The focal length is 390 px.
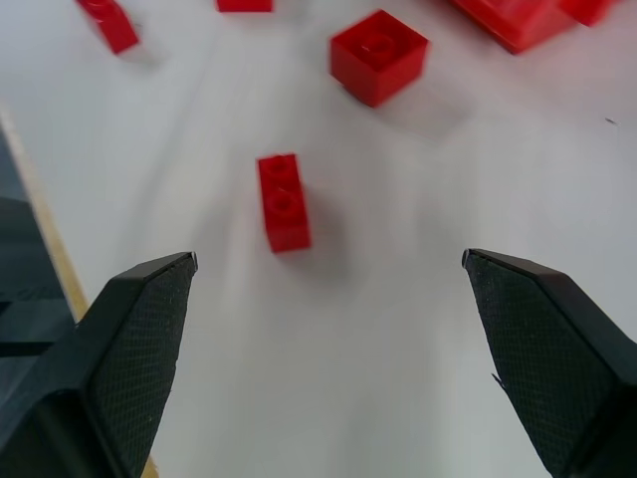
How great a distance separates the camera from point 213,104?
7.87 inches

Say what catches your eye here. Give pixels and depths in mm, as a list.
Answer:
- small brick [284,201]: 151 mm

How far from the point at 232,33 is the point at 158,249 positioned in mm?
136

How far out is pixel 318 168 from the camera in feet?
0.581

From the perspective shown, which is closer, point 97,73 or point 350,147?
point 350,147

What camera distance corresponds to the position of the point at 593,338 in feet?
0.204

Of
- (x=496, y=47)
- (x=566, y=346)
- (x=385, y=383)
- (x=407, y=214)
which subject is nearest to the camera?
(x=566, y=346)

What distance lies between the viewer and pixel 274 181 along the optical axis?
154 millimetres

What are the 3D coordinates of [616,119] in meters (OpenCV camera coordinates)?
(0.136, -0.053, 0.174)

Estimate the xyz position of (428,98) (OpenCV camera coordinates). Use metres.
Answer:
(0.056, -0.068, 0.190)

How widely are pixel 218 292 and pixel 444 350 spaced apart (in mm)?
86

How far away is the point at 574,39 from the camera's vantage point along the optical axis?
0.656 ft

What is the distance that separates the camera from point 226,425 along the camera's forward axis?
0.127 m

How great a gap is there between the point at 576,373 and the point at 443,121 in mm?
143

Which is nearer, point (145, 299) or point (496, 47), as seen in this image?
point (145, 299)

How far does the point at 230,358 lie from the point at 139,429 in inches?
2.80

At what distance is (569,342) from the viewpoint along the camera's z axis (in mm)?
65

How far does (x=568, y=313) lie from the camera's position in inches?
2.64
